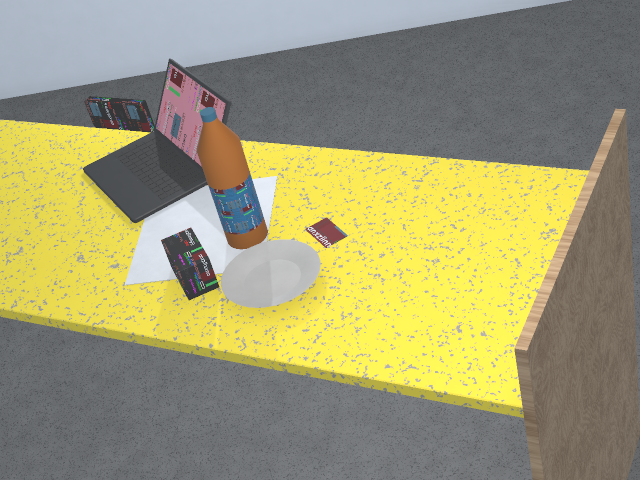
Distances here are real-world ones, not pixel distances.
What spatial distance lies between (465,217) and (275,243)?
0.386 meters

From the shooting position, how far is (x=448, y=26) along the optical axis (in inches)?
175.75

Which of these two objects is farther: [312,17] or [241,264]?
[312,17]

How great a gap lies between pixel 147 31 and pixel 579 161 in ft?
6.418

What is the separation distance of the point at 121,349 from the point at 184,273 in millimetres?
1289

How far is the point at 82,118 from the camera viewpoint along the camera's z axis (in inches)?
177.64

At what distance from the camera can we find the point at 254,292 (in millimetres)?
2132

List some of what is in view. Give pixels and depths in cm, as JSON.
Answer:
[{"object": "card", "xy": [326, 232], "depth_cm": 223.9}, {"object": "bottle", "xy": [230, 183], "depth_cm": 215.1}]

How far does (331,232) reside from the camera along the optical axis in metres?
2.236

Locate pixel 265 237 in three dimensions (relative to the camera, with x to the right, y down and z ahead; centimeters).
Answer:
(-11.3, -0.5, 226.6)

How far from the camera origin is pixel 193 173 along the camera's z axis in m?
2.493

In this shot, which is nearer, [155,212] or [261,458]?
[155,212]

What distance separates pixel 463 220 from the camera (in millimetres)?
2177

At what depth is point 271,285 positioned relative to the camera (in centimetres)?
213.7

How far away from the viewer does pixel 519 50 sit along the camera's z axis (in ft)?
13.783

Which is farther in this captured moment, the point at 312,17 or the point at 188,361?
the point at 312,17

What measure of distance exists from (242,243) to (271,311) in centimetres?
21.5

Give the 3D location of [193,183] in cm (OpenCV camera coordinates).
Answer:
(-28.5, -12.7, 246.3)
